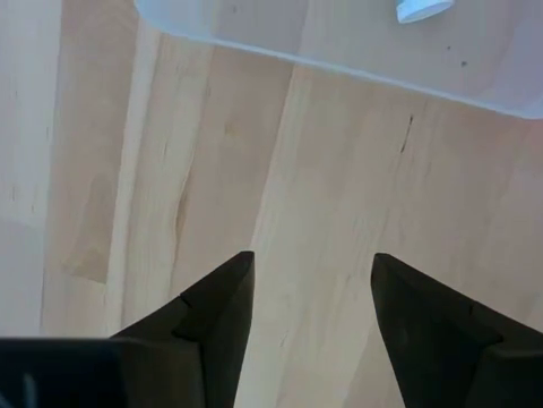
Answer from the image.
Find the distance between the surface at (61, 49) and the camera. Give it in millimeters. ~222 millimeters
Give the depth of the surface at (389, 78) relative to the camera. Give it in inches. ~8.1 inches
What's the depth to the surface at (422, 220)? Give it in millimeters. ~224 millimeters
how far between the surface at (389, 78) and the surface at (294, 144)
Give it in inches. ~2.6 inches
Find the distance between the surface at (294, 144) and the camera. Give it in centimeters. ~22.1 centimeters
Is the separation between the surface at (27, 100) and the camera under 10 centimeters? No
